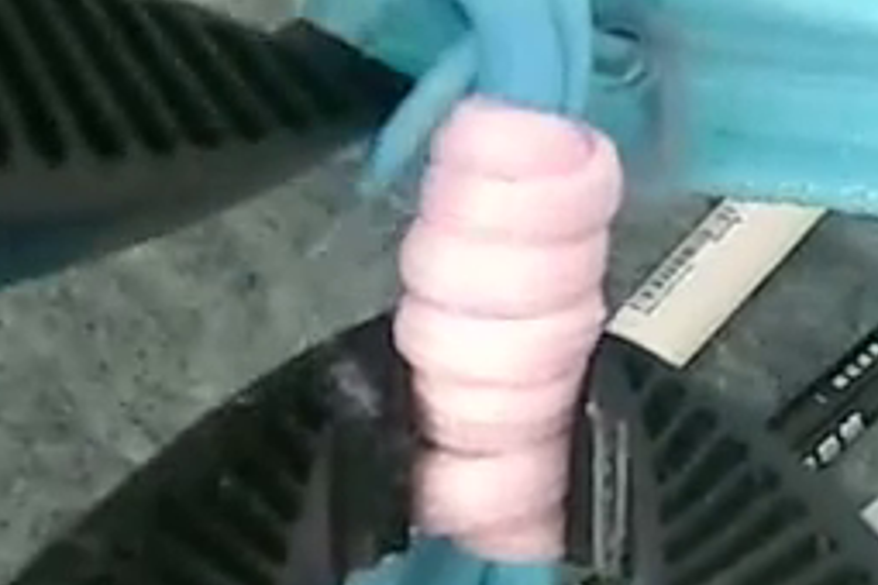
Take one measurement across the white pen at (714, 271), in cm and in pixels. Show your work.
Actual size ≈ 1.2 cm
Edge pixels: (683, 242), (746, 300)
Size in pixels = sqrt((746 - 683)^2 + (300 - 242)^2) = 86 px
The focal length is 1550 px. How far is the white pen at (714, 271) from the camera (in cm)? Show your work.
Depth = focal length * actual size / size in pixels = 1550 * 1.2 / 86 = 21.6 cm
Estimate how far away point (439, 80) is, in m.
0.116
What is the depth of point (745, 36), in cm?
13.1
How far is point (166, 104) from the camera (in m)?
0.100
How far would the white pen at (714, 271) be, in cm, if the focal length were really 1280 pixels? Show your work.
Depth = focal length * actual size / size in pixels = 1280 * 1.2 / 86 = 17.9 cm
